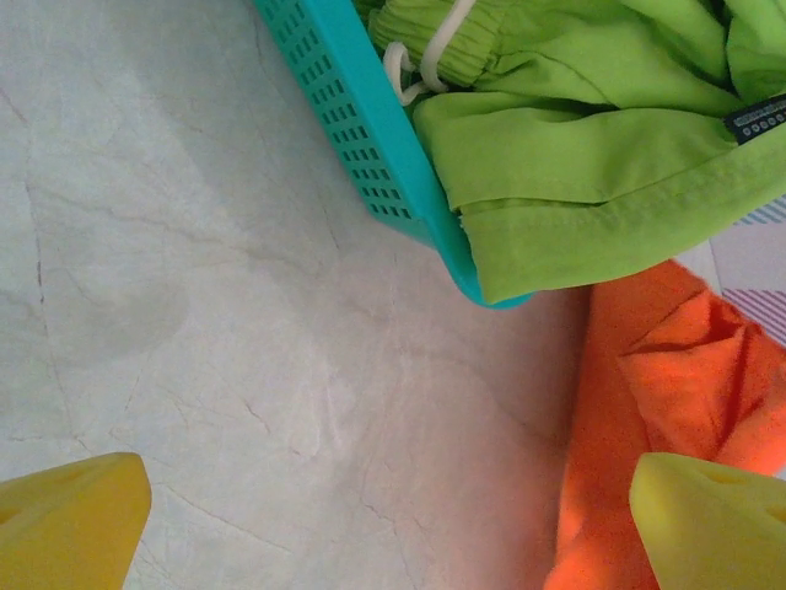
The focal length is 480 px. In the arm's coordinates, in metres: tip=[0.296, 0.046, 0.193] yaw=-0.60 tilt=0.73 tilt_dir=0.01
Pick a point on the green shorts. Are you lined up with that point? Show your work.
Green shorts: at (577, 137)
Spot straight below the gripper: (172, 352)
Error right in the picture: about 0.105 m
Error up in the picture: about 0.088 m
Picture right, in the arm's axes = (cos(yaw), sin(yaw)) = (cos(-0.60), sin(-0.60)) = (0.825, -0.565)
Picture up, in the arm's axes = (-sin(yaw), cos(yaw)) = (0.565, 0.825)
Move = error right * picture right + error up * picture up = 0.105 * (0.825, -0.565) + 0.088 * (0.565, 0.825) = (0.136, 0.013) m
Target = tip + move = (0.296, 0.046) + (0.136, 0.013) = (0.432, 0.059) m
Distance to move = sqrt(0.136^2 + 0.013^2) = 0.137 m
Lined up (within 0.02 m)? 0.137 >= 0.02, so no
